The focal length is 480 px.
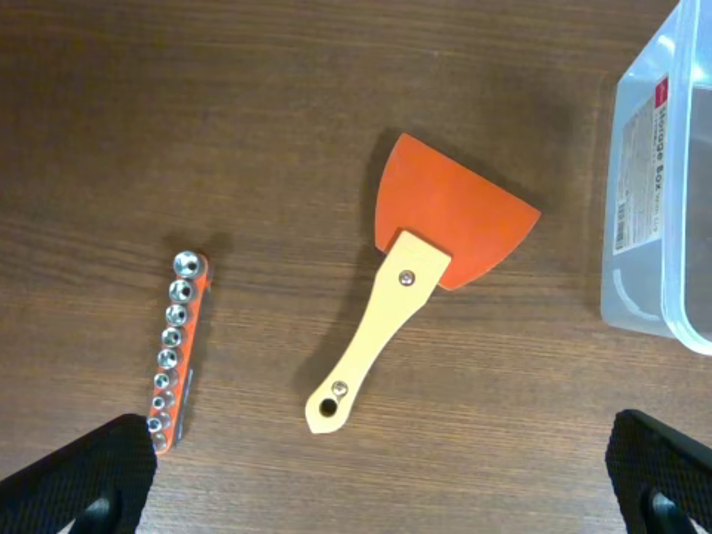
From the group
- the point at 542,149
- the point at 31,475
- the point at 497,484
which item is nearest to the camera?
the point at 31,475

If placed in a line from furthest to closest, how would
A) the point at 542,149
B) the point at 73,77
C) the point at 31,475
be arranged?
1. the point at 73,77
2. the point at 542,149
3. the point at 31,475

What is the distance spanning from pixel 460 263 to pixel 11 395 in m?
0.29

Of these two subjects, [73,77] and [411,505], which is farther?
[73,77]

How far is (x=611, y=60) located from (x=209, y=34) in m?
0.27

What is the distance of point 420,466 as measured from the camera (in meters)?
0.28

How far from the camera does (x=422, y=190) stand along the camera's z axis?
0.29 metres

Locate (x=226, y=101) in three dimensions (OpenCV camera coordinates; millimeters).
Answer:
(-85, -109, 323)

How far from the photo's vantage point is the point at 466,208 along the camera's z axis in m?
0.29

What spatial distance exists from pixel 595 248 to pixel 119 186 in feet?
1.01

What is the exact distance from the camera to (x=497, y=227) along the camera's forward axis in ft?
0.94

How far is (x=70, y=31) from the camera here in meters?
0.34

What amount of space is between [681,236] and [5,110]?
16.09 inches

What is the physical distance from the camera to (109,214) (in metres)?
0.32

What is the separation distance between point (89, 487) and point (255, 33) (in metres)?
0.32

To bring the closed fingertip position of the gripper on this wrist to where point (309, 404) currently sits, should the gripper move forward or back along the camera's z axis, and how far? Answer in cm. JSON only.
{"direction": "forward", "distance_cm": 18.5}

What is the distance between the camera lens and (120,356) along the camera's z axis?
307 millimetres

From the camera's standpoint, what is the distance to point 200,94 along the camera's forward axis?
0.33 meters

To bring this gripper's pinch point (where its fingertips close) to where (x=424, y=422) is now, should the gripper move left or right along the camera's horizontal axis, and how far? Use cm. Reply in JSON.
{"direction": "right", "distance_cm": 3.7}

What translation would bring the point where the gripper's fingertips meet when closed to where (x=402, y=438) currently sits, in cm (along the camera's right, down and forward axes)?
(2.4, 6.9, 19.3)

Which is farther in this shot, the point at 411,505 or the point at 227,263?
the point at 227,263

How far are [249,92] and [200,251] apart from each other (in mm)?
110

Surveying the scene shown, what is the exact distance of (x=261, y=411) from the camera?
296 mm

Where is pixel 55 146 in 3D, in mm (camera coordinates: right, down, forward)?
(-198, -80, 328)

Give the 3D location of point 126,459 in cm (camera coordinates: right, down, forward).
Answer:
(-4.1, 3.5, 8.9)

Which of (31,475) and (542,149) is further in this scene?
(542,149)

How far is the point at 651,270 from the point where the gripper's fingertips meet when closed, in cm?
17.9
